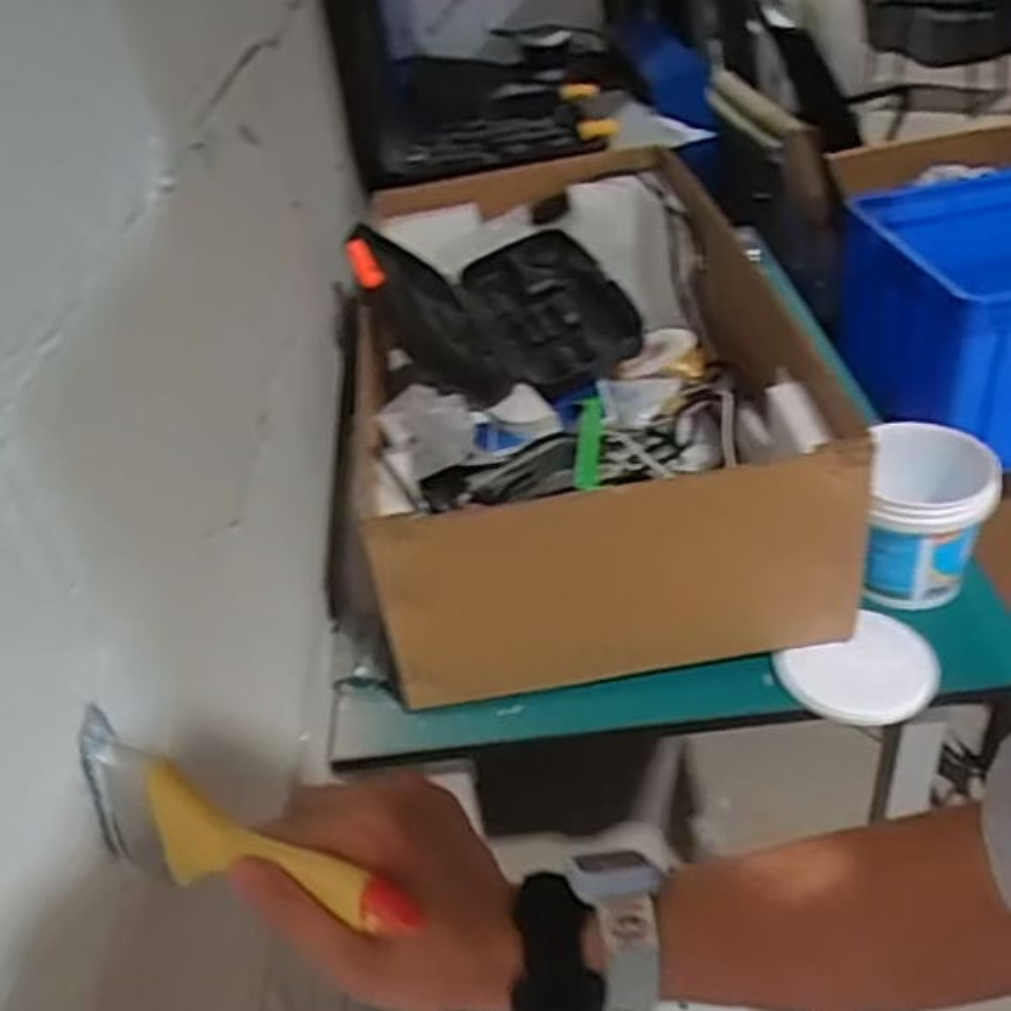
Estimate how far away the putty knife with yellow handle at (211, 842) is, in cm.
39.3
